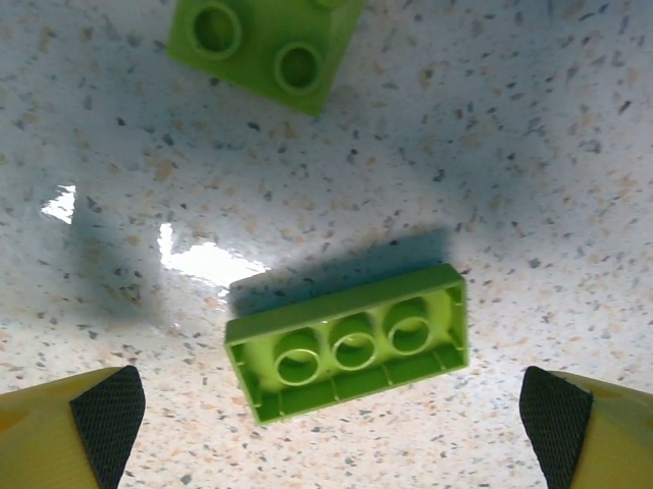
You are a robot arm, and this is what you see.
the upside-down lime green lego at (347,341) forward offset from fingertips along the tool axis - 2 cm
